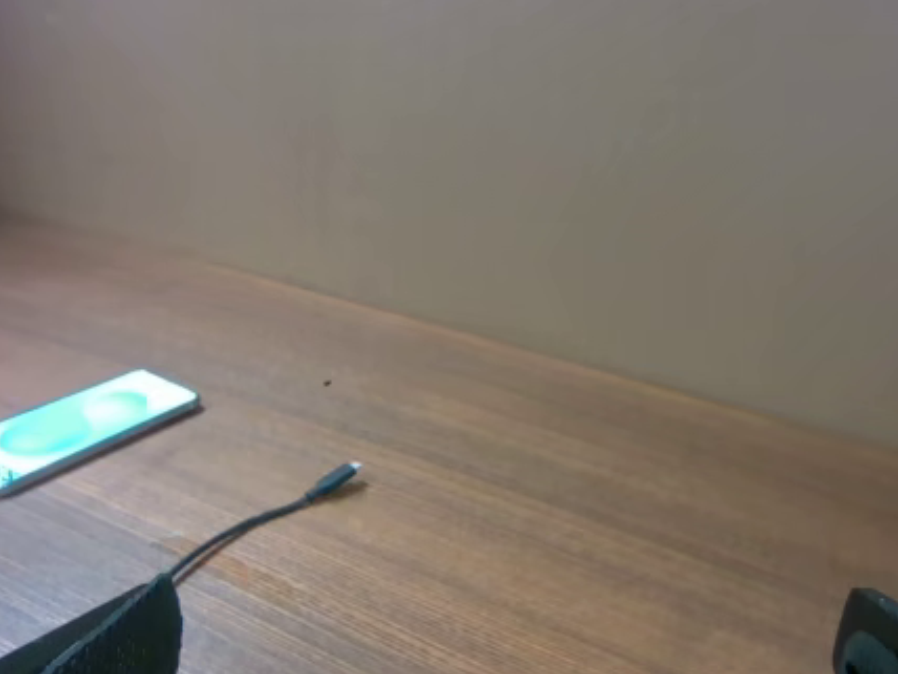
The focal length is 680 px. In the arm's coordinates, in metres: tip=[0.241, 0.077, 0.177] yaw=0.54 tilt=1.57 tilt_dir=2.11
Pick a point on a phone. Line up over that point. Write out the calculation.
Phone: at (24, 448)
Where the gripper would land: below the image
Error right in the image ≈ -0.280 m
Error up in the image ≈ 0.284 m
Image right, in the arm's axes = (cos(yaw), sin(yaw)) = (cos(0.54), sin(0.54)) = (0.858, 0.514)
Image up, in the arm's axes = (-sin(yaw), cos(yaw)) = (-0.514, 0.858)
Move = error right × image right + error up × image up = -0.280 × (0.858, 0.514) + 0.284 × (-0.514, 0.858) = (-0.386, 0.100) m
Goal = tip + move = (0.241, 0.077) + (-0.386, 0.100) = (-0.145, 0.177) m
Length of the move = √((-0.386)² + 0.100²) = 0.399 m
Lined up before the move (within 0.02 m)? 0.399 ≥ 0.02, so no
